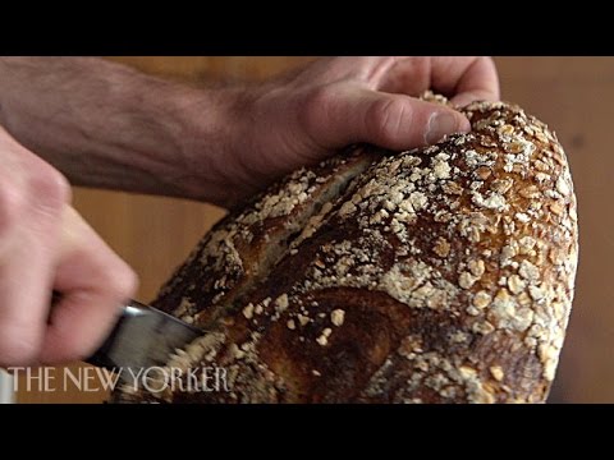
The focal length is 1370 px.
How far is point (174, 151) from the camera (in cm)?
94.7
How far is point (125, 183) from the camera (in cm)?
99.8
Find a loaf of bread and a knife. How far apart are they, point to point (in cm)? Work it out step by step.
Loaf of bread: pixel (392, 275), depth ≈ 69.9 cm
Knife: pixel (142, 339), depth ≈ 70.9 cm
Offset in the image plane ≈ 13.3 cm
Depth offset = 70.9 - 69.9 = 1.0 cm
Total distance = √(offset in the image plane² + depth offset²) = √(13.3² + 1.0²) = 13.3 cm
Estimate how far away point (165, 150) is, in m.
0.953
